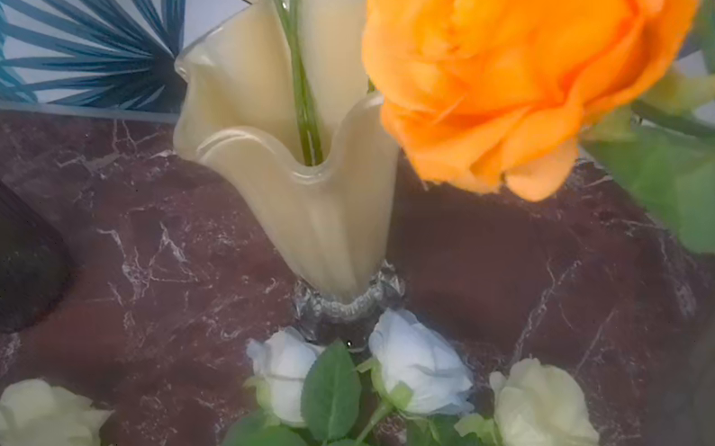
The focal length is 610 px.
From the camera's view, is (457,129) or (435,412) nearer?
(457,129)

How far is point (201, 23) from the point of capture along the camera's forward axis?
0.60m

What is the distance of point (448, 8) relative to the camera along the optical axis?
12.3 centimetres

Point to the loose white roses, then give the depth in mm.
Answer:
(422, 359), 397 mm

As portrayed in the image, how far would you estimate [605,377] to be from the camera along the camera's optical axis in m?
0.45

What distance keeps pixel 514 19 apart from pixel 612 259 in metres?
0.43

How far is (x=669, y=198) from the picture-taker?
143 millimetres

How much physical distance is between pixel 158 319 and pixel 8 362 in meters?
0.13

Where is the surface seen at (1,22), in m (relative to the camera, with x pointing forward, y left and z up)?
(0.657, 0.409, 0.214)

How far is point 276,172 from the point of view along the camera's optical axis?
12.23 inches

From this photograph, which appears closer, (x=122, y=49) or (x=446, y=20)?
(x=446, y=20)

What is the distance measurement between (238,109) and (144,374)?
0.24 metres

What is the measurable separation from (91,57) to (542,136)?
66.2 cm

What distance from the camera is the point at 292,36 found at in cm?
37.7

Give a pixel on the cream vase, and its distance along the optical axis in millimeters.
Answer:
(285, 178), 309 millimeters

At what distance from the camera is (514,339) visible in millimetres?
472

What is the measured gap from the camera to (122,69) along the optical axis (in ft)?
2.19

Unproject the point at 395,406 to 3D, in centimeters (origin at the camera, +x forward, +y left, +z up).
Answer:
(42.0, -2.4, -11.6)

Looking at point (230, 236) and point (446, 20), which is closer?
point (446, 20)
